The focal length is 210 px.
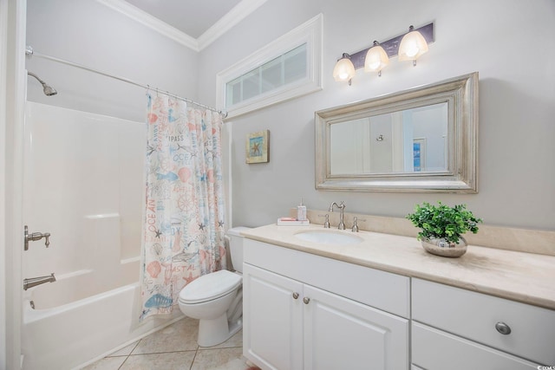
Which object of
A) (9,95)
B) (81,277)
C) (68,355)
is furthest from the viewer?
(81,277)

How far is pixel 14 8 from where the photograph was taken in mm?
789

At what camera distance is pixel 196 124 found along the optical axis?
1.83 meters

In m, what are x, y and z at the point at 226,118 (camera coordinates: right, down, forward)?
(-0.54, -0.71, 2.22)

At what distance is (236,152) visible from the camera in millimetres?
2164

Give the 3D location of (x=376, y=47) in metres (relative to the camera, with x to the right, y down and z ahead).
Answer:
(0.58, -0.81, 1.23)

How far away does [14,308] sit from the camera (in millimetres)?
877

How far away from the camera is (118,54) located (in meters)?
2.07

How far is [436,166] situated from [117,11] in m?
3.02

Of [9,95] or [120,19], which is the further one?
[120,19]

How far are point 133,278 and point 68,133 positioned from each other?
1.42 meters

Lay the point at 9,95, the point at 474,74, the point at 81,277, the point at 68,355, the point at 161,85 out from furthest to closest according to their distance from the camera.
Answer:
the point at 161,85, the point at 81,277, the point at 68,355, the point at 474,74, the point at 9,95

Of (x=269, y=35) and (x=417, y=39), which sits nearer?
(x=417, y=39)

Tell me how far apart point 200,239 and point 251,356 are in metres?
0.93

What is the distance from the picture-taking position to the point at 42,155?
167 cm

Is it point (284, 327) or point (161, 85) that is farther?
point (161, 85)

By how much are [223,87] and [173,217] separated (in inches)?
59.3

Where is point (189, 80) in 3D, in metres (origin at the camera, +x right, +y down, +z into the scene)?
(-1.08, -1.29, 2.58)

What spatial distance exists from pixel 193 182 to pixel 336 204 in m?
1.17

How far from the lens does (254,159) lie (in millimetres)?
1950

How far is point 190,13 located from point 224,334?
2929mm

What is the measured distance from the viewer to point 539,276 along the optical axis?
674 millimetres

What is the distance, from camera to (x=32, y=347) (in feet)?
3.77
